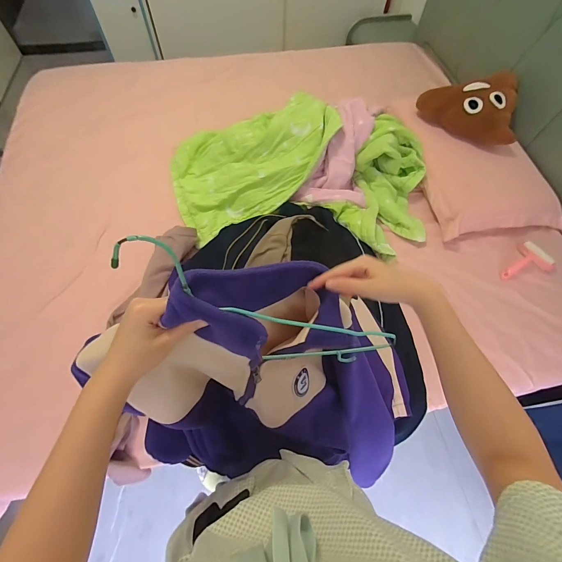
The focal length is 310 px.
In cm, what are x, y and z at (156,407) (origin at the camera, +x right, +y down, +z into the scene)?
(-18.3, 18.7, 45.1)

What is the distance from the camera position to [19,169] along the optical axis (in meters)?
1.141

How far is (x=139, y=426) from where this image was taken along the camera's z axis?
747mm

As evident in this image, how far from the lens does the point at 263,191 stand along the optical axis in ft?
3.395

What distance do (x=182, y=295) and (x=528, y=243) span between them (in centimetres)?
122.5

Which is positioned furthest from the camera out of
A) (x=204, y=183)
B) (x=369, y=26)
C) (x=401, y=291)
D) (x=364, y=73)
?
(x=369, y=26)

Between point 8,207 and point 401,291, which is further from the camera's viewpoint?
point 8,207

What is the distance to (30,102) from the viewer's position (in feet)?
4.119

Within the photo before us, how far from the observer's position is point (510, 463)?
30.9 cm

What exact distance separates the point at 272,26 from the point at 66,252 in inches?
86.80

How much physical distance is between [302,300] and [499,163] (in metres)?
1.050

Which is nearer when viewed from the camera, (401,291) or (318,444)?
(401,291)

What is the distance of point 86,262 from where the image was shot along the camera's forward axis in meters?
1.019

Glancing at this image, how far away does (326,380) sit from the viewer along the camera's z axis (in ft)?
1.981

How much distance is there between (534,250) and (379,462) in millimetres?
865

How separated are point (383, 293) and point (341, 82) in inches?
61.75

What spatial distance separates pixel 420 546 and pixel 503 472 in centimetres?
12.2

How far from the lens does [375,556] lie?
250 mm

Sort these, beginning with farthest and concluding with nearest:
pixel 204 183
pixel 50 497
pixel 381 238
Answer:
pixel 204 183 > pixel 381 238 > pixel 50 497

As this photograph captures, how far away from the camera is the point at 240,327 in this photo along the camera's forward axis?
12.00 inches

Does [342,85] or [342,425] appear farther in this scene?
[342,85]

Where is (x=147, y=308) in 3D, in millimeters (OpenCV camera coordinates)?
(-128, 26, 294)

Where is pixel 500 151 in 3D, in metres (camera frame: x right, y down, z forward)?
(0.769, -0.455, 1.073)
